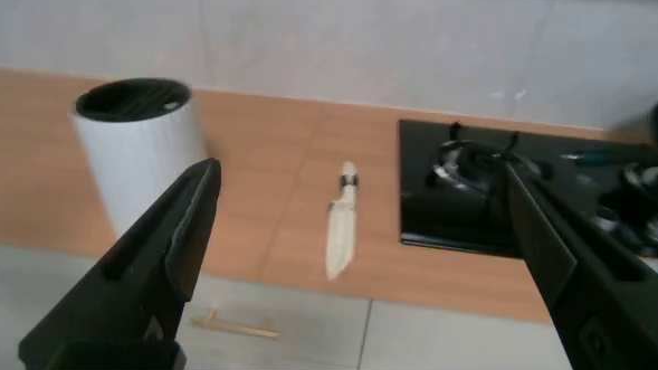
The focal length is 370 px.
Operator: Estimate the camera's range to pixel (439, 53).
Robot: Around 85.3 centimetres
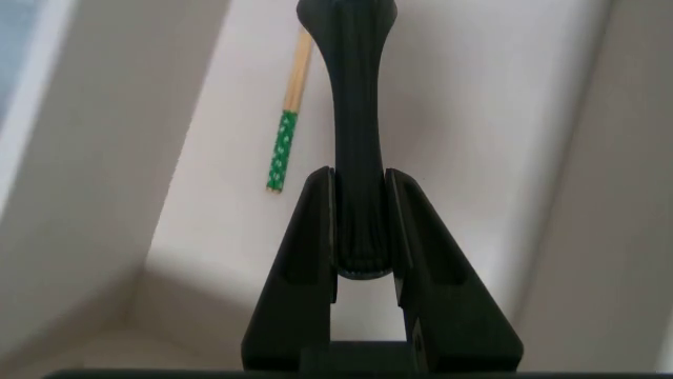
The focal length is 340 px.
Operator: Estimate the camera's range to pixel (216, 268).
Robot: Around 31.5 centimetres
